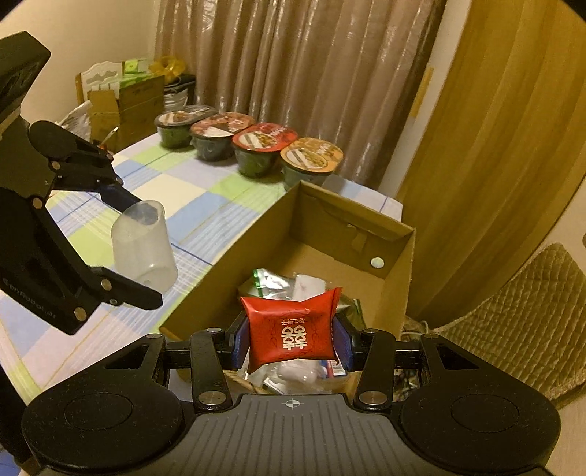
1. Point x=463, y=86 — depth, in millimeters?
447 millimeters
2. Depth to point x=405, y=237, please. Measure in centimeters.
41 centimeters
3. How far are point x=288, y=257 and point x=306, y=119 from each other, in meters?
1.26 meters
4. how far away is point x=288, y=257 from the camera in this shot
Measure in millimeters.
475 millimeters
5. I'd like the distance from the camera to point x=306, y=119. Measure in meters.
1.46 meters
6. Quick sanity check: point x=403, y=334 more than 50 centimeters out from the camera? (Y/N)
Y
